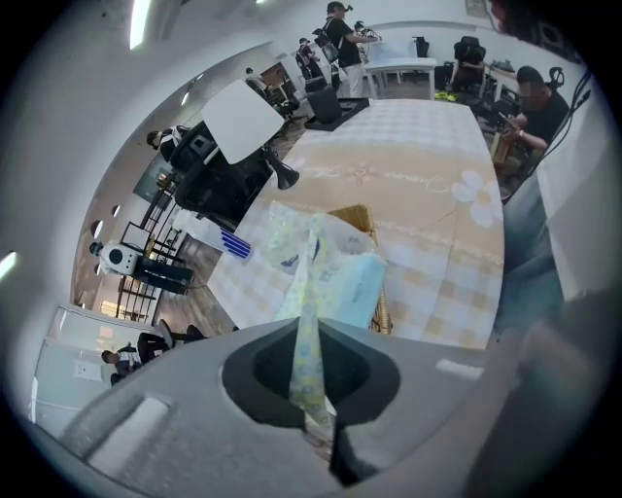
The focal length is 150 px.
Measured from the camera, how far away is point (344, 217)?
0.926ft

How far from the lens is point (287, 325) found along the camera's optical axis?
9.5cm

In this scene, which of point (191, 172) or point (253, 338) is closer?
point (253, 338)

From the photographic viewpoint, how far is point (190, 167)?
1.591 feet

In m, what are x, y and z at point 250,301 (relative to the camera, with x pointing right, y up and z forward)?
(-0.168, -0.159, 0.402)

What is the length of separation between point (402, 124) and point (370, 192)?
1.252 feet

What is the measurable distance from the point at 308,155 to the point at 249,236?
417mm

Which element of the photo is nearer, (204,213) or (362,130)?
(362,130)

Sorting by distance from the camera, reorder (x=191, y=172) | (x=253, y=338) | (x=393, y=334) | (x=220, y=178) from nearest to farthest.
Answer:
1. (x=253, y=338)
2. (x=393, y=334)
3. (x=191, y=172)
4. (x=220, y=178)

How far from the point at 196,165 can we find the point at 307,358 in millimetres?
737

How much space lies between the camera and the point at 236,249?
1.393 ft

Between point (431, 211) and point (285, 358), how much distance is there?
0.383m

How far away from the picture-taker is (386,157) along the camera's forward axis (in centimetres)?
38.5

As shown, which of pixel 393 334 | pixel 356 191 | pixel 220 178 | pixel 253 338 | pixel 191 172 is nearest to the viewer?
pixel 253 338

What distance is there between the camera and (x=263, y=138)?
1.069 ft

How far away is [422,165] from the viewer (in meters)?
0.320

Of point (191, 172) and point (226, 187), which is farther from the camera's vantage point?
point (226, 187)

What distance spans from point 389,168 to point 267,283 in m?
0.480

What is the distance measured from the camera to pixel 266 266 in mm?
422

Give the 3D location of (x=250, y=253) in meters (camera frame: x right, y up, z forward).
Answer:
(-0.194, -0.022, 0.478)

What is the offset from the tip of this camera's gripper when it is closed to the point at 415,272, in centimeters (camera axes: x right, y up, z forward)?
(20.2, 0.3, 13.8)

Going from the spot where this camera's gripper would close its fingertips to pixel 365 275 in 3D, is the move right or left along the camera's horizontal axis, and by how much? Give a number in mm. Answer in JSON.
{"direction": "right", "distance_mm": 43}

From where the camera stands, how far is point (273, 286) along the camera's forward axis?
0.386 meters

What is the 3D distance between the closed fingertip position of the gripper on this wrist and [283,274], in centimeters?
28.7

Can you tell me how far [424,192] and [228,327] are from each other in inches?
73.83

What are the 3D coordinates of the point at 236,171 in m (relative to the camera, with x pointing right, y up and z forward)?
(-0.363, 0.386, 0.662)

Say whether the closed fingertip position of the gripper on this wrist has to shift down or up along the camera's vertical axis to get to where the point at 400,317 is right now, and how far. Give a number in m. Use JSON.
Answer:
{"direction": "down", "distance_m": 0.077}
